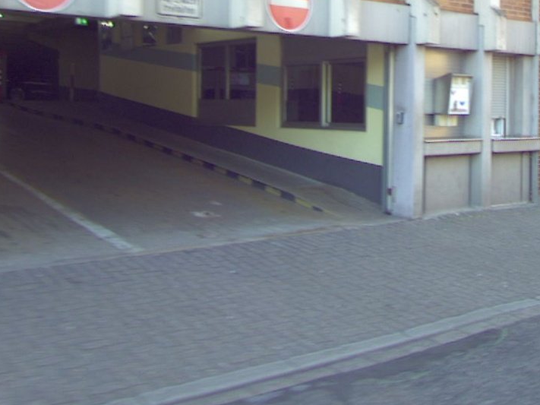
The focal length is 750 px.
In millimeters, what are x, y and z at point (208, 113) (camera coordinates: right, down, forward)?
(-1082, -1521, 13399)

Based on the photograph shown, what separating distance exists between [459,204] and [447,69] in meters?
1.71

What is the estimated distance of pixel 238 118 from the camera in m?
12.6

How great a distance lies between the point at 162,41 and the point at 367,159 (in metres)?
6.13

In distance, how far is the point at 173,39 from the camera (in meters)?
14.1

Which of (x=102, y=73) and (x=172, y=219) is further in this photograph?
(x=102, y=73)

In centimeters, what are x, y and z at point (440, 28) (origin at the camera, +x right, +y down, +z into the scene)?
(205, -199, 879)

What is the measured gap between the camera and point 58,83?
24.1 metres

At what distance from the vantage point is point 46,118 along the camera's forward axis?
50.2 feet

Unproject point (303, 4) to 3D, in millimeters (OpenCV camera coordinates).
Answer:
(356, -2030, 7863)

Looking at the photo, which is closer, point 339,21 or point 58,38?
point 339,21

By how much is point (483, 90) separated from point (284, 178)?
2.97m

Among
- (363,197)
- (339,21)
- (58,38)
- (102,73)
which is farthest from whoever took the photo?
(58,38)

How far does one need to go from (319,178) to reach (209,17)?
4012 millimetres

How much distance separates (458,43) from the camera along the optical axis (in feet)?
31.0

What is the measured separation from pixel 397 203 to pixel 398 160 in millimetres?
510

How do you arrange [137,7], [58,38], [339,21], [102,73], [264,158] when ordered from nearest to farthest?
1. [137,7]
2. [339,21]
3. [264,158]
4. [102,73]
5. [58,38]

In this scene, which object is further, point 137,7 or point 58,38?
point 58,38

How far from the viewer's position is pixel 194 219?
28.0ft

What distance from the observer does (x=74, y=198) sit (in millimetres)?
9078

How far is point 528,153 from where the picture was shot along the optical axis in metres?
10.7

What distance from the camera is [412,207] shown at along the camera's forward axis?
9170 millimetres

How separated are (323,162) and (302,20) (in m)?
3.21
